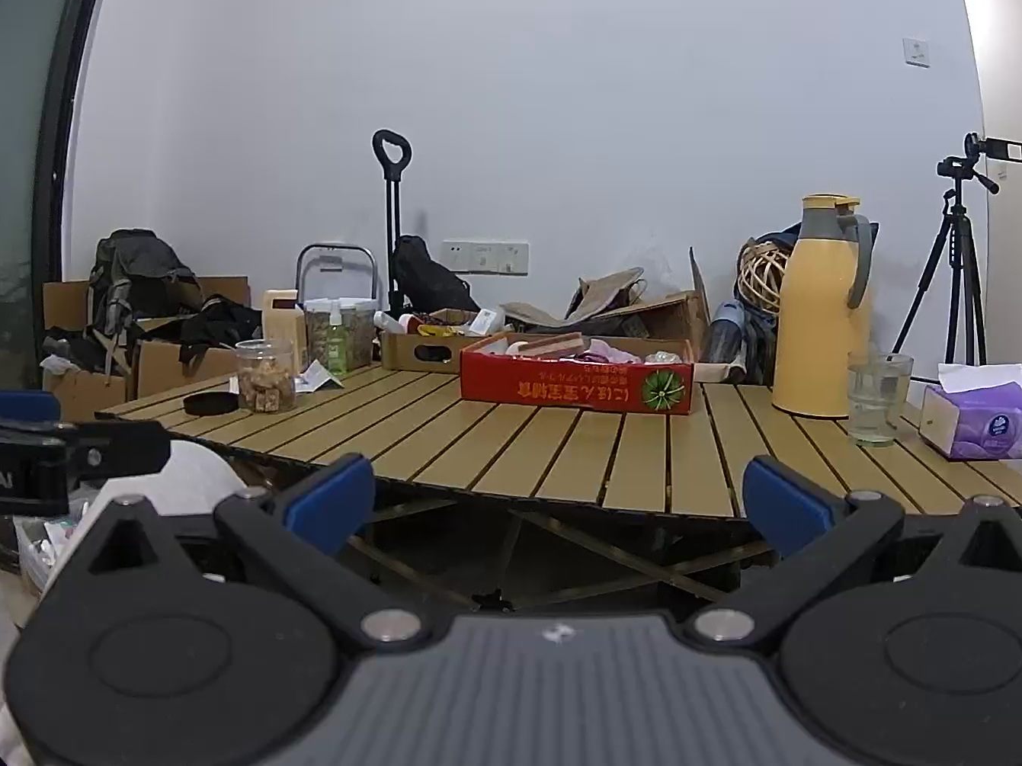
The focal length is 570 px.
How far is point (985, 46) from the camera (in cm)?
223.5
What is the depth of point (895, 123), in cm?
135.2
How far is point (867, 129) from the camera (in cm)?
137.0
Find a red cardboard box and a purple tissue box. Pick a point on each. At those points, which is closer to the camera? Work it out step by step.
Red cardboard box: pixel (655, 389), depth: about 74.7 cm
Purple tissue box: pixel (988, 423), depth: about 50.1 cm
Compare the depths: 50.1 < 74.7
Answer: purple tissue box
